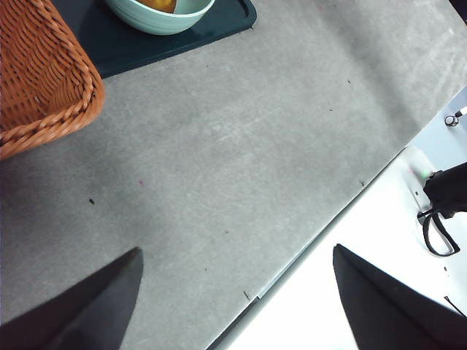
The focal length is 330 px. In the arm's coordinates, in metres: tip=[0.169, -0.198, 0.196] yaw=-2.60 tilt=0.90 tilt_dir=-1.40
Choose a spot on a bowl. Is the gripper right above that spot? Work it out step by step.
Bowl: at (147, 22)
Spot straight below the gripper: (149, 302)
Gap right in the image ≈ -0.041 m
Gap up in the image ≈ 0.240 m
Image right, in the arm's axes = (cos(yaw), sin(yaw)) = (cos(-2.60), sin(-2.60)) = (-0.857, -0.516)
Image up, in the arm's axes = (-sin(yaw), cos(yaw)) = (0.516, -0.857)
Move = gap right × image right + gap up × image up = -0.041 × (-0.857, -0.516) + 0.240 × (0.516, -0.857) = (0.159, -0.185) m
Goal = tip + move = (0.169, -0.198) + (0.159, -0.185) = (0.328, -0.383) m
Length of the move = √(0.159² + (-0.185)²) = 0.244 m
Lined up (within 0.02 m)? 0.244 ≥ 0.02, so no
